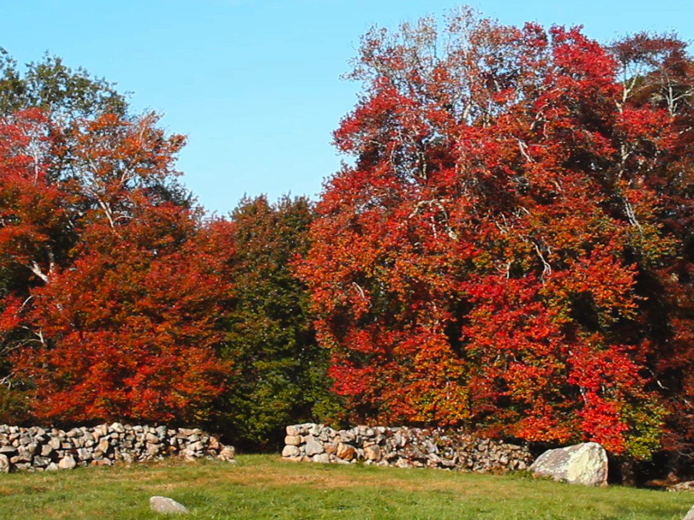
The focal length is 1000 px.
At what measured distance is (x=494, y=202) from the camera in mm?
27791

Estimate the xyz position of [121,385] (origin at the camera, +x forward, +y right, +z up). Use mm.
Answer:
(26624, -5842, -3255)

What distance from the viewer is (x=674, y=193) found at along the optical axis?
30.8m

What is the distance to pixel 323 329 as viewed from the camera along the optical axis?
29.2 meters

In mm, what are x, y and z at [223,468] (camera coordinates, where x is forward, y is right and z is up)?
(23232, -2801, -4754)

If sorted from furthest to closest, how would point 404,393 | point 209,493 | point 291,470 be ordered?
point 404,393 > point 291,470 > point 209,493

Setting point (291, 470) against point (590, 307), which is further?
point (590, 307)

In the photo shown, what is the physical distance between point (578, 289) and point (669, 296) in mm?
4928

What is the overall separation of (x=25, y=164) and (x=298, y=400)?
10631mm

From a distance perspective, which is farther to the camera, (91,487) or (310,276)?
(310,276)

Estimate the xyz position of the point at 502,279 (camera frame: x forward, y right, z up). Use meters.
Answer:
(26.86, 4.20, -0.54)

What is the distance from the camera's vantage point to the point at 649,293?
3032 centimetres

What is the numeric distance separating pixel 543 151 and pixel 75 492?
49.6 ft

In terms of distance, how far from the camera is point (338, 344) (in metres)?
29.1

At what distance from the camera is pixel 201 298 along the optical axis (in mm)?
27810

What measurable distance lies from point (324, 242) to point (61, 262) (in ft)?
26.7

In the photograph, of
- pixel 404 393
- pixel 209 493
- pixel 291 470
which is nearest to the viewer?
pixel 209 493

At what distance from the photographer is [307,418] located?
102 feet

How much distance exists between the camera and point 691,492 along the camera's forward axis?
74.3 ft

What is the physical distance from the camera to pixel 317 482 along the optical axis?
2062 cm

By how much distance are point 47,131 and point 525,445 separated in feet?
55.6

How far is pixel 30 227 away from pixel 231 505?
1360 centimetres
